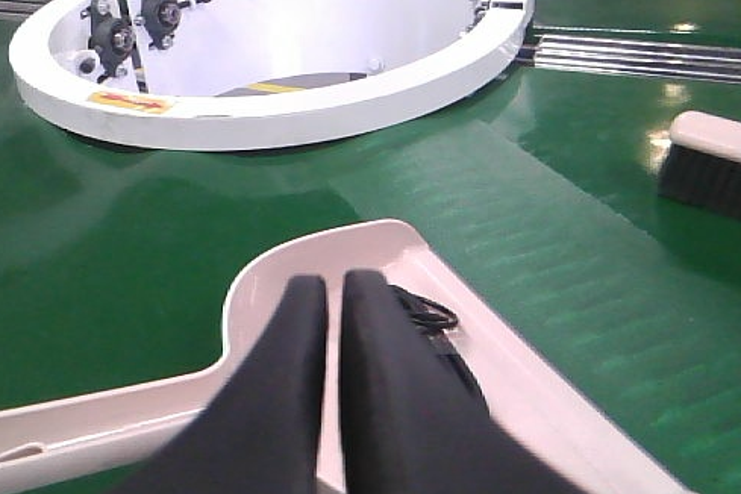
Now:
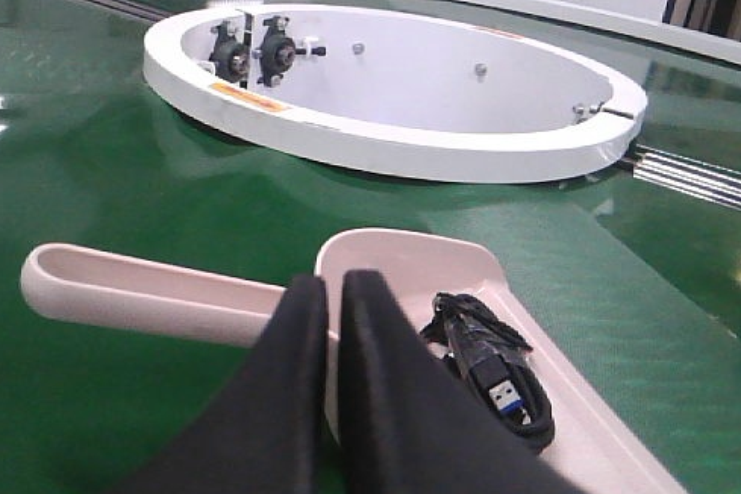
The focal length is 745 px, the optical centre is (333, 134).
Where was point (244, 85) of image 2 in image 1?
[137, 56]
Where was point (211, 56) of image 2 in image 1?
[90, 43]
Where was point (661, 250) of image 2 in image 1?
[569, 152]
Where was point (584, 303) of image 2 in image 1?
[503, 241]
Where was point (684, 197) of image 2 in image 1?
[585, 78]
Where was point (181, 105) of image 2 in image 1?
[65, 123]
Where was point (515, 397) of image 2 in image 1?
hidden
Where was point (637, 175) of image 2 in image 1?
[538, 63]
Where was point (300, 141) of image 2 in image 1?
[197, 136]
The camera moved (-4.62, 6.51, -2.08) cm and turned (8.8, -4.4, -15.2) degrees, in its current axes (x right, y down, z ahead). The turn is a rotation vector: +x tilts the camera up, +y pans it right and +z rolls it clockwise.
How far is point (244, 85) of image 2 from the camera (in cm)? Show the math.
In image 1: (137, 56)
Lens distortion: small
Corrected for the turn = (137, 56) rotated by (-8.8, 4.4, 15.2) degrees = (210, 130)
Disparity in y = 130 − 85 = 45 px
Pixels from centre = 130 − 134 = -4 px
Depth = (focal length × move down − pixels from centre × move ahead) ÷ disparity = (745 × 6.51 − (-4) × (-2.08)) ÷ 45 = (4849.95 − 8.32) ÷ 45 = 4841.63 ÷ 45 = 107.6 cm
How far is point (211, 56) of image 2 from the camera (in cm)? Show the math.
In image 1: (90, 43)
Lens distortion: small
Corrected for the turn = (90, 43) rotated by (-8.8, 4.4, 15.2) degrees = (170, 106)
Disparity in y = 106 − 56 = 50 px
Pixels from centre = 106 − 134 = -28 px
Depth = (focal length × move down − pixels from centre × move ahead) ÷ disparity = (745 × 6.51 − (-28) × (-2.08)) ÷ 50 = (4849.95 − 58.24) ÷ 50 = 4791.71 ÷ 50 = 95.8 cm
